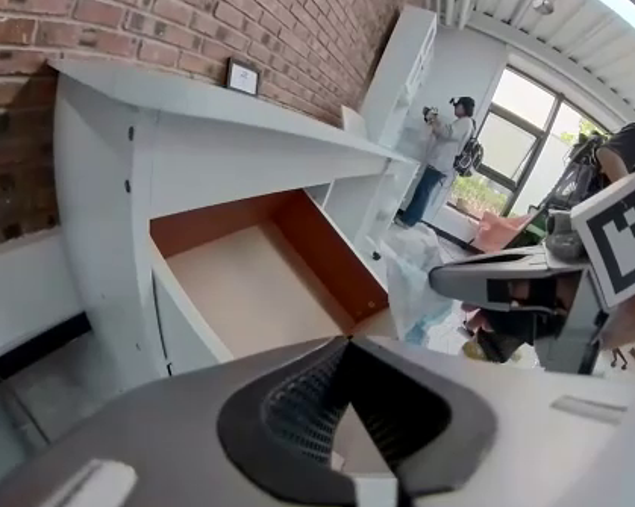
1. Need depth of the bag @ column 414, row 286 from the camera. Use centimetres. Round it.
around 18cm
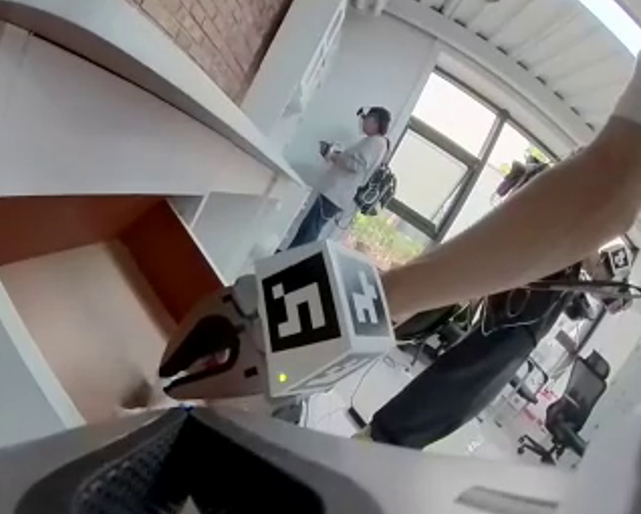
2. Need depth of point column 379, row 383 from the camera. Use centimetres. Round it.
around 209cm
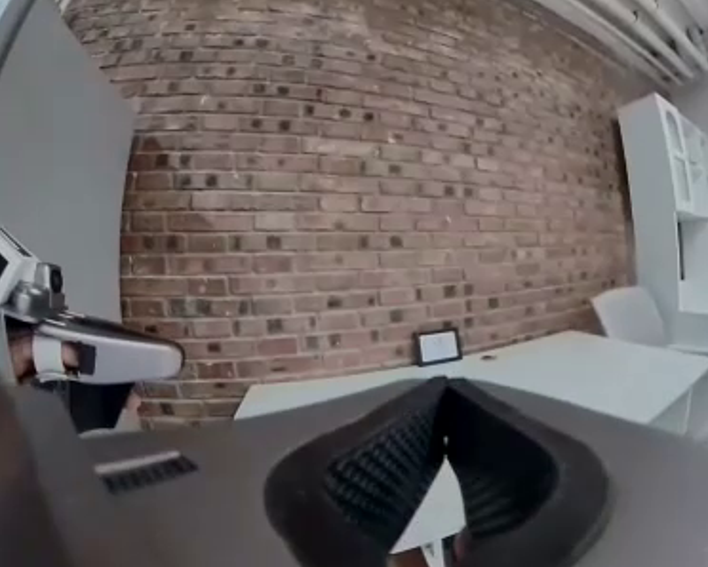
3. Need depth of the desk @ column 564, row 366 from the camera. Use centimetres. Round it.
around 71cm
